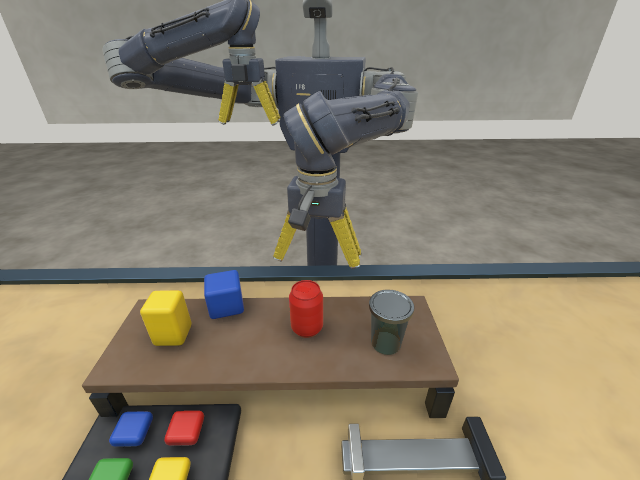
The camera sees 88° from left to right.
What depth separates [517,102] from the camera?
6.217m

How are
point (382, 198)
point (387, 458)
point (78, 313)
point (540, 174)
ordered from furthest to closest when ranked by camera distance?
point (540, 174)
point (382, 198)
point (78, 313)
point (387, 458)

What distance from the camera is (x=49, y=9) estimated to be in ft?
17.580

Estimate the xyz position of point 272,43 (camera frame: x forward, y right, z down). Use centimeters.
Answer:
(565.4, -81.5, -337.3)

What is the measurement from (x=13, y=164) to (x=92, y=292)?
5036 mm

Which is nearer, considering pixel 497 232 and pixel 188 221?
pixel 497 232

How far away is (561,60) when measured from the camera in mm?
5853

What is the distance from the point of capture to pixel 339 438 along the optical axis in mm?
542

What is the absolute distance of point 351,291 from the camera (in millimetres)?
849

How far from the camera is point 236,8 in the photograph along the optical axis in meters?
0.716

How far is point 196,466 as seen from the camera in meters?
0.488

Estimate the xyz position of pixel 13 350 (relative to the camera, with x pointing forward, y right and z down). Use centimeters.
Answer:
(69.6, -64.8, 23.4)

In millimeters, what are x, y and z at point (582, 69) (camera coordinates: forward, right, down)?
(5934, 4730, -3072)

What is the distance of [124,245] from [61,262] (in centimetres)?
42.5

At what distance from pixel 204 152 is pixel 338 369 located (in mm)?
4758

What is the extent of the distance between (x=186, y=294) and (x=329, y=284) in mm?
369

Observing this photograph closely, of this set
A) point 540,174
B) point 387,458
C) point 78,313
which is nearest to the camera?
point 387,458

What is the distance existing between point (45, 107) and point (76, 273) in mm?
7354

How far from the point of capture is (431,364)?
54.9 centimetres

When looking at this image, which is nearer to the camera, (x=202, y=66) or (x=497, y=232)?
(x=202, y=66)

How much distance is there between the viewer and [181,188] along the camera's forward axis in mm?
3638

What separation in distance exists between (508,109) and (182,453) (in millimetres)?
7470

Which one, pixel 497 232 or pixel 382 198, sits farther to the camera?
pixel 382 198
